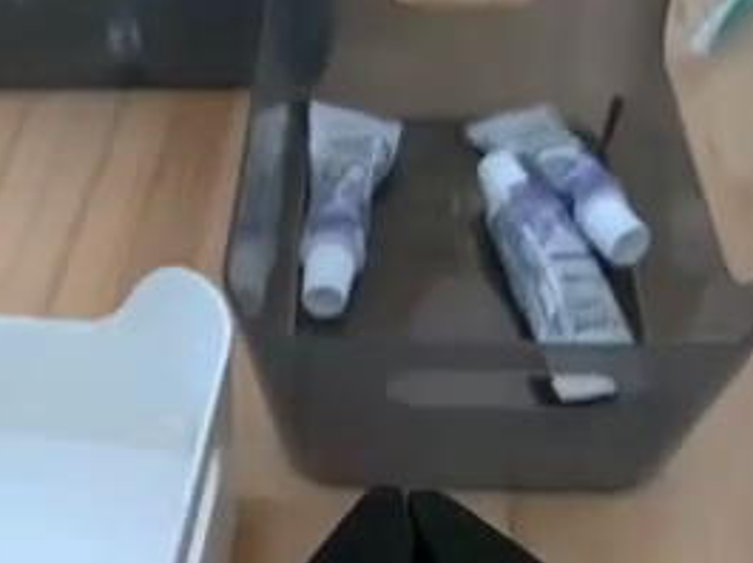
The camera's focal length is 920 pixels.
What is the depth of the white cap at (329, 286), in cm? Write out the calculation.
Physical span: about 2.5 cm
Edges: (329, 240), (329, 317)
Apparent span = 317 - 240 = 77 px
Depth = focal length * physical span / apparent span = 920 * 2.5 / 77 = 29.9 cm
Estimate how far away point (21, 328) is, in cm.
24.8
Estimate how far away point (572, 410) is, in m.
0.234
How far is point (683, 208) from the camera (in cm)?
28.0
